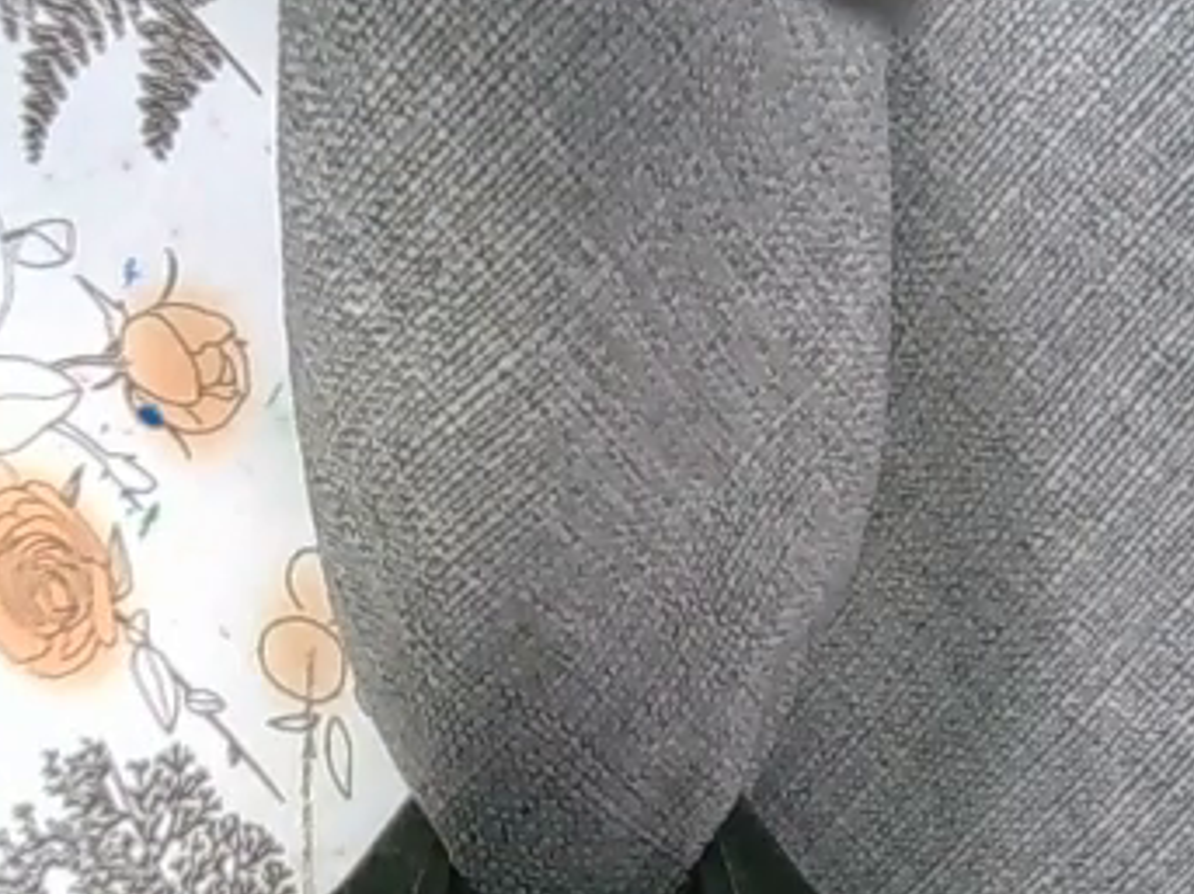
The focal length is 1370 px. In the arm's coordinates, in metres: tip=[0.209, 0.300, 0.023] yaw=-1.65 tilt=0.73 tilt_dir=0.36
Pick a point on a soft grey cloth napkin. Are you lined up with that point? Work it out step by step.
Soft grey cloth napkin: pixel (1087, 443)
Where the gripper would land if it went straight down: (619, 779)
Error right in the picture: about 0.049 m
Error up in the picture: about 0.041 m
Picture right, in the arm's axes = (cos(yaw), sin(yaw)) = (cos(-1.65), sin(-1.65)) = (-0.079, -0.997)
Picture up, in the arm's axes = (-sin(yaw), cos(yaw)) = (0.997, -0.079)
Move = error right * picture right + error up * picture up = 0.049 * (-0.079, -0.997) + 0.041 * (0.997, -0.079) = (0.037, -0.052) m
New position = tip + move = (0.209, 0.300) + (0.037, -0.052) = (0.246, 0.248) m
Distance to move = sqrt(0.037^2 + (-0.052)^2) = 0.064 m
Lined up (within 0.02 m)? 0.064 >= 0.02, so no
